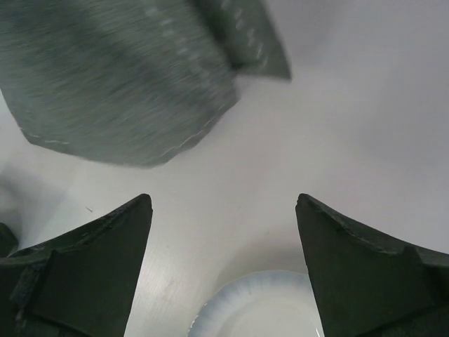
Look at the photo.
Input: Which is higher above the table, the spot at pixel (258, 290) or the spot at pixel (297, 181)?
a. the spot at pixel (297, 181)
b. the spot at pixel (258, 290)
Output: b.
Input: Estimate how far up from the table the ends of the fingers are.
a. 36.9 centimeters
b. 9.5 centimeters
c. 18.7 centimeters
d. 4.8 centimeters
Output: c.
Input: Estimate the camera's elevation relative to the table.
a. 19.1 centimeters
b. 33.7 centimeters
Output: b.
